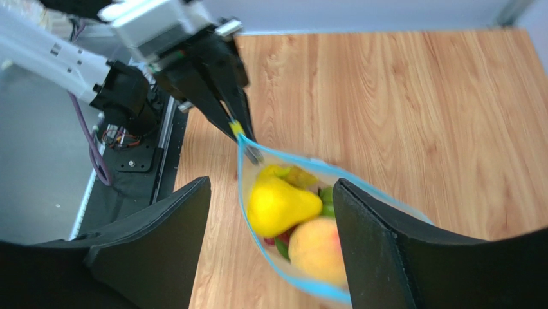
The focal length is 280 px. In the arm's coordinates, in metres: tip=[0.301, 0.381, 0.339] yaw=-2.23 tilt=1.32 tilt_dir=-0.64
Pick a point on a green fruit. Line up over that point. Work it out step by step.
Green fruit: pixel (282, 248)
Going straight down, the gripper lands at: (280, 235)
Gap right in the picture ≈ 0.001 m
Gap up in the picture ≈ -0.009 m
Picture right, in the arm's axes = (cos(yaw), sin(yaw)) = (cos(-2.23), sin(-2.23)) = (-0.612, -0.790)
Picture up, in the arm's axes = (-sin(yaw), cos(yaw)) = (0.790, -0.612)
Move = gap right × picture right + gap up × picture up = 0.001 × (-0.612, -0.790) + (-0.009) × (0.790, -0.612) = (-0.008, 0.005) m
Goal = tip + move = (0.301, 0.381) + (-0.008, 0.005) = (0.293, 0.386) m
Length of the move = √((-0.008)² + 0.005²) = 0.009 m
Lined up before moving (within 0.02 m)? 0.009 < 0.02, so yes
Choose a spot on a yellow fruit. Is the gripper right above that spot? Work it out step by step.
Yellow fruit: pixel (314, 243)
Going straight down, the gripper lands at: (280, 235)
Gap right in the picture ≈ 0.037 m
Gap up in the picture ≈ -0.010 m
Picture right, in the arm's axes = (cos(yaw), sin(yaw)) = (cos(-2.23), sin(-2.23)) = (-0.612, -0.790)
Picture up, in the arm's axes = (-sin(yaw), cos(yaw)) = (0.790, -0.612)
Move = gap right × picture right + gap up × picture up = 0.037 × (-0.612, -0.790) + (-0.010) × (0.790, -0.612) = (-0.031, -0.023) m
Goal = tip + move = (0.301, 0.381) + (-0.031, -0.023) = (0.270, 0.358) m
Length of the move = √((-0.031)² + (-0.023)²) = 0.039 m
Lined up (within 0.02 m)? 0.039 ≥ 0.02, so no
